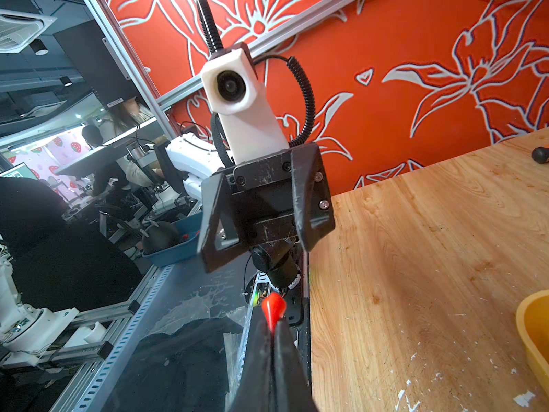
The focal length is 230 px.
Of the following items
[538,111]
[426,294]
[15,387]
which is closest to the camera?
[426,294]

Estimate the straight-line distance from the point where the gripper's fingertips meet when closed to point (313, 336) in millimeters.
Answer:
336

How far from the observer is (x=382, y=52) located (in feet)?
1.812

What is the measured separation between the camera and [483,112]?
595 millimetres

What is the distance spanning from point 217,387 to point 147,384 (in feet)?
0.551

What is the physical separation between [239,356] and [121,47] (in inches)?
29.04

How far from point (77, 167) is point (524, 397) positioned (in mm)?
1056

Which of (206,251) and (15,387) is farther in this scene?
(15,387)

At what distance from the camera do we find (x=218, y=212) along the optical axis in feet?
0.583

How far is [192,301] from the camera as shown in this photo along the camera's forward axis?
0.587m

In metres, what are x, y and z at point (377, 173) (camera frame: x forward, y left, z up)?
(0.708, -0.316, 0.095)

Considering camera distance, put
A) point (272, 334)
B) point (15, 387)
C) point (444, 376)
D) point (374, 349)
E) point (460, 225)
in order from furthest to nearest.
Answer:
1. point (15, 387)
2. point (460, 225)
3. point (374, 349)
4. point (444, 376)
5. point (272, 334)

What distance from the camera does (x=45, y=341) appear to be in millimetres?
655

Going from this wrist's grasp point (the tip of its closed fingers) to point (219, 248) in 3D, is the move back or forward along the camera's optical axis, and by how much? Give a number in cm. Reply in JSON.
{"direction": "forward", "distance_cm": 8.0}

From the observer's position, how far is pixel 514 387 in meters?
0.255

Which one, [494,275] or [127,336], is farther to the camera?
[127,336]

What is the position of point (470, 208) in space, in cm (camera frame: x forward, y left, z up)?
(46.0, -39.0, -0.4)

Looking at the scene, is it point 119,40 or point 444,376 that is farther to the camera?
point 119,40

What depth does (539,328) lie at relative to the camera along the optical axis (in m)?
0.258

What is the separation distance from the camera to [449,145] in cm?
64.3

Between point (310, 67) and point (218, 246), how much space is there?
556mm

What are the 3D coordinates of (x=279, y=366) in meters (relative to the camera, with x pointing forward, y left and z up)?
(0.072, -0.002, -0.046)

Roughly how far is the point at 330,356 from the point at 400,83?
1.968ft

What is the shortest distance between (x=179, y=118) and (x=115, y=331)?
57.8cm

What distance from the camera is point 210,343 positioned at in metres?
0.464

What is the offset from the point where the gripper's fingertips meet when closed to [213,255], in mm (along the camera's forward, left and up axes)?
(71, 44, 16)

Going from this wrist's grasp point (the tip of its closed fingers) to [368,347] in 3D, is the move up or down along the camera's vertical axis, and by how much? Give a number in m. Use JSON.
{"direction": "down", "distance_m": 0.144}
